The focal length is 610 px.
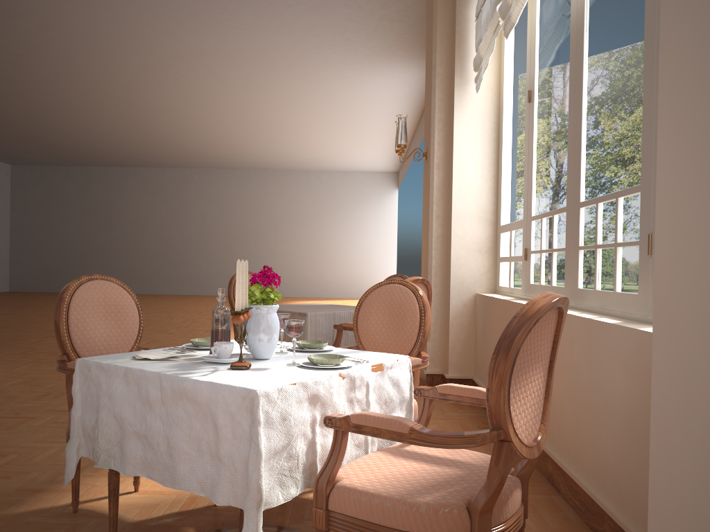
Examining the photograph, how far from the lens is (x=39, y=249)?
19419 mm

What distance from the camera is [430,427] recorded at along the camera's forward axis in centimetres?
381

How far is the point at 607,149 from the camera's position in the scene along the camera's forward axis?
265 centimetres

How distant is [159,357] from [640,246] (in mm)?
1760

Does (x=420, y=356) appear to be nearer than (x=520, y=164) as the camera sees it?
Yes

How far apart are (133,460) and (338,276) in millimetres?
17604

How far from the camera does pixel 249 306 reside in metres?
1.96

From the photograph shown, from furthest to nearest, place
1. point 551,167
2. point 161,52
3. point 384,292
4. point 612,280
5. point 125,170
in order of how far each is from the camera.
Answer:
point 125,170, point 161,52, point 551,167, point 384,292, point 612,280

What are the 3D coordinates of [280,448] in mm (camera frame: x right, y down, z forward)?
(-190, 447, 1569)

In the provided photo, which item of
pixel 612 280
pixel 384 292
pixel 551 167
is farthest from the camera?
pixel 551 167

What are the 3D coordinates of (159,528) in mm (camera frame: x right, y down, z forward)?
(-724, 944, 2271)

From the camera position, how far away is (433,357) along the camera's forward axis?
16.2 ft

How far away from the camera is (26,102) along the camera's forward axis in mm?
11691

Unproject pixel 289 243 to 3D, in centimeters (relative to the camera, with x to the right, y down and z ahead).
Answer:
(-206, -94, 1935)

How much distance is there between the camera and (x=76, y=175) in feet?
63.6

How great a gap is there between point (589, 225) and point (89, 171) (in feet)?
63.3

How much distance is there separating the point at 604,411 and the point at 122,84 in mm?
10218

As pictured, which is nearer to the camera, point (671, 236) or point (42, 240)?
point (671, 236)

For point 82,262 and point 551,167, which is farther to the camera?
point 82,262

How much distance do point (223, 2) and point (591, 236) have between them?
19.0ft

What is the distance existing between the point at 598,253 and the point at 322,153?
14.1 metres

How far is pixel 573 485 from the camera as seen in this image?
2.53m

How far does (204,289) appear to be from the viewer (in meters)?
19.4
